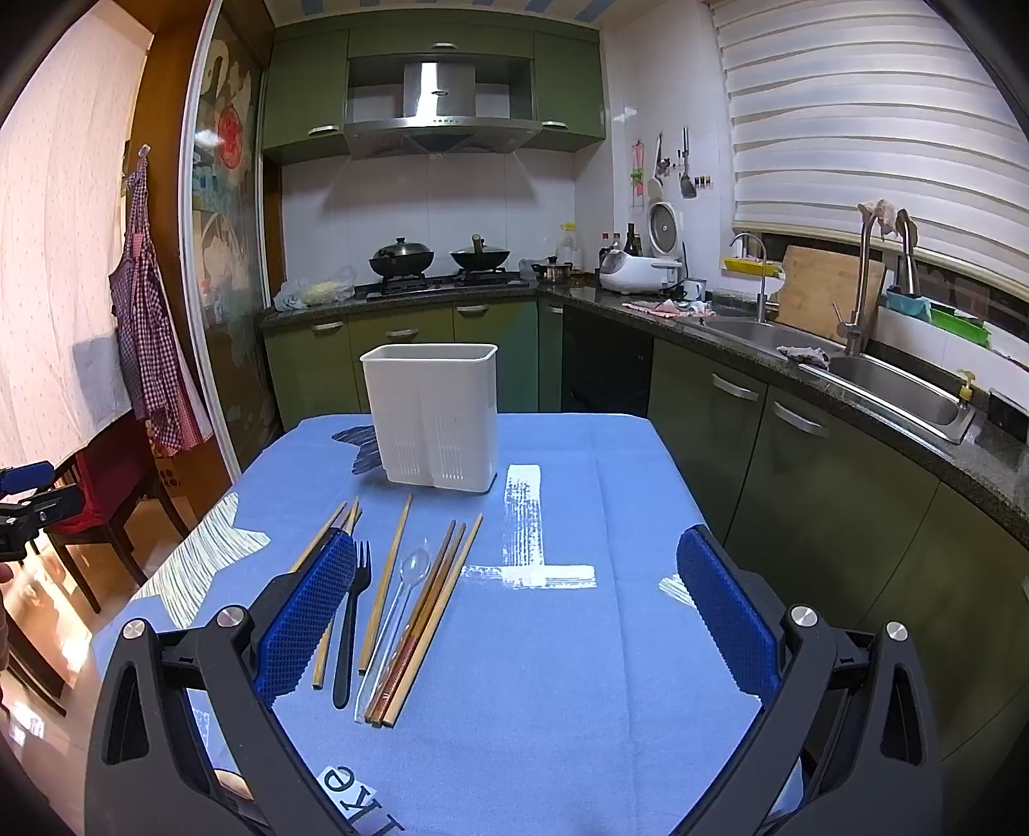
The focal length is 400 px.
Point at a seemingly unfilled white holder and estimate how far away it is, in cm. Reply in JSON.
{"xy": [430, 393], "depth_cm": 40.3}
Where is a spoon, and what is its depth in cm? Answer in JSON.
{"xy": [416, 564], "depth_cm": 34.7}
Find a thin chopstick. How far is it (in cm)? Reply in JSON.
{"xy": [455, 570], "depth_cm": 33.7}
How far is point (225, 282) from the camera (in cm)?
114.0
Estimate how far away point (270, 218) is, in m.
1.567
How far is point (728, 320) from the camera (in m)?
1.030
